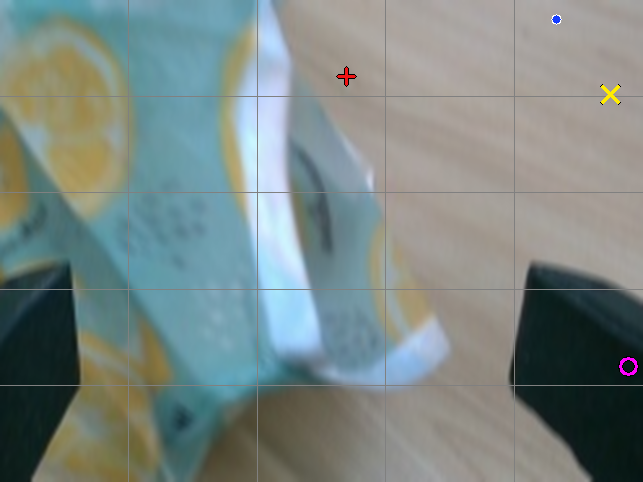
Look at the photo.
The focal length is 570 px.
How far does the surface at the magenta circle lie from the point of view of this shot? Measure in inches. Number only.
3.1
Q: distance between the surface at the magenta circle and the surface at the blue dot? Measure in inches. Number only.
11.7
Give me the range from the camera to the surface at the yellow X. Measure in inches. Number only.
11.4
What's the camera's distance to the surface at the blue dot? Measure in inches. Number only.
13.0
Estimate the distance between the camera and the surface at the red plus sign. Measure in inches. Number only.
11.3
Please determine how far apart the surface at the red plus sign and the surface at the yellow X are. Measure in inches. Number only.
4.9
